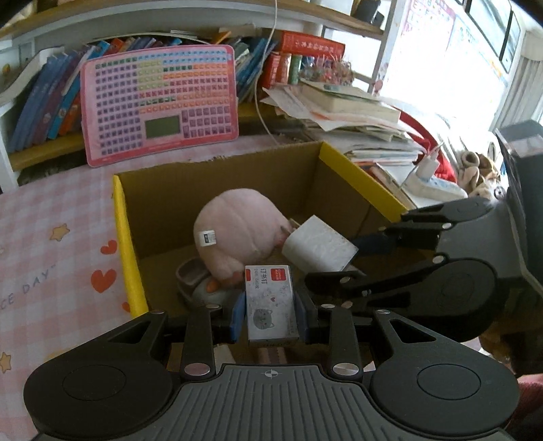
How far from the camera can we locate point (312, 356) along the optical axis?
222 millimetres

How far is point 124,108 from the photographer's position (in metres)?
0.368

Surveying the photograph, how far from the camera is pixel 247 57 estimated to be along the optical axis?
485 millimetres

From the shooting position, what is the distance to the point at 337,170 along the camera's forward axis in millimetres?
282

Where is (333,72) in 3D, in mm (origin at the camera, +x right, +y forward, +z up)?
(168, 582, 446)

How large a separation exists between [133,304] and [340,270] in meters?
0.143

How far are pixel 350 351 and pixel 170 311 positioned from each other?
0.211 metres

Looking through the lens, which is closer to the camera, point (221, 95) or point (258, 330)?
point (258, 330)

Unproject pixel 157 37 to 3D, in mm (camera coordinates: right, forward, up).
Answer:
(-233, 358, 400)

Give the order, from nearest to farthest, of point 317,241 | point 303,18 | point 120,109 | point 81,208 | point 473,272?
point 473,272
point 317,241
point 81,208
point 120,109
point 303,18

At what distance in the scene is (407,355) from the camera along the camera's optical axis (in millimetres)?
61

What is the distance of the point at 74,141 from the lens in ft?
1.218

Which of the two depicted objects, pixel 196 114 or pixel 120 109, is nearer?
pixel 120 109

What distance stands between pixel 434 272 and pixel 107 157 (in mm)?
506

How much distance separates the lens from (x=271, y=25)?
567 mm

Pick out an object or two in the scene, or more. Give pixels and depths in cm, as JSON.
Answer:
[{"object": "pink plush", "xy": [239, 235], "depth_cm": 19.7}, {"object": "small staple box", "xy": [270, 303], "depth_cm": 14.6}, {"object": "white charger", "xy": [319, 249], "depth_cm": 19.7}, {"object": "open cardboard box", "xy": [124, 217], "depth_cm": 16.4}, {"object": "small grey dish", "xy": [191, 275], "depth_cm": 22.0}]

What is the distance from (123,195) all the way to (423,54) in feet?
4.831

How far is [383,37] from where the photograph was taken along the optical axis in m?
0.485
